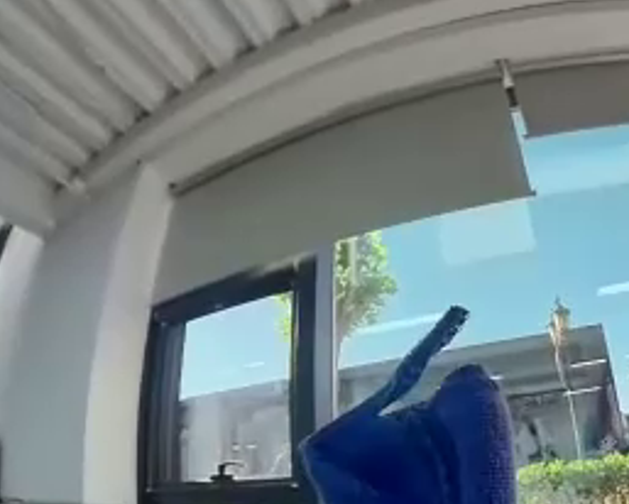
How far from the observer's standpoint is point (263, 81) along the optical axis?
5.965 ft

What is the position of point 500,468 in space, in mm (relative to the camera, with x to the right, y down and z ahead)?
(45, 55, 76)

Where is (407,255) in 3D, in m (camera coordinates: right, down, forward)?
(0.378, 0.007, 1.548)

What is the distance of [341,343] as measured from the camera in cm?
146.1

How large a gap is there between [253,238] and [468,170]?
90.6cm

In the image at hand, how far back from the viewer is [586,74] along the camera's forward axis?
1220 millimetres

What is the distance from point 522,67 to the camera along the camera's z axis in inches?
53.95

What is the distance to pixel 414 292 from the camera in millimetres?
1435

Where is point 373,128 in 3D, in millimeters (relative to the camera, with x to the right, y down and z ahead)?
(224, -529, 1629)

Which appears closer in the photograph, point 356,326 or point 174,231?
point 356,326

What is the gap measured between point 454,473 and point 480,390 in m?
0.024

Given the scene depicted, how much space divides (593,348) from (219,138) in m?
1.925

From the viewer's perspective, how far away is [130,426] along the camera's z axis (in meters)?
1.627

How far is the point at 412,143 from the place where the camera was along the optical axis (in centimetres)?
145.6

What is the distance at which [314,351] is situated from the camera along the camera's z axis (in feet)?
4.229

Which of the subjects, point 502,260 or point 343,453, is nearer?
point 343,453

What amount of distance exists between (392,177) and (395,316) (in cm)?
52.8

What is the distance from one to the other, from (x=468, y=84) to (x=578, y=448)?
1.489 m

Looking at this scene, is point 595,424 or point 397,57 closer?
point 595,424

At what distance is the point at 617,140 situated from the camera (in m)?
1.311

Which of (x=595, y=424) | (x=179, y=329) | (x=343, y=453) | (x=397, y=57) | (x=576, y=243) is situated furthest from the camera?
(x=179, y=329)

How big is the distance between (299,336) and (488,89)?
1221 millimetres

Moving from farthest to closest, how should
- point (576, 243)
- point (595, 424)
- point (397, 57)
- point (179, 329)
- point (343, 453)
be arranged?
point (179, 329)
point (397, 57)
point (576, 243)
point (595, 424)
point (343, 453)
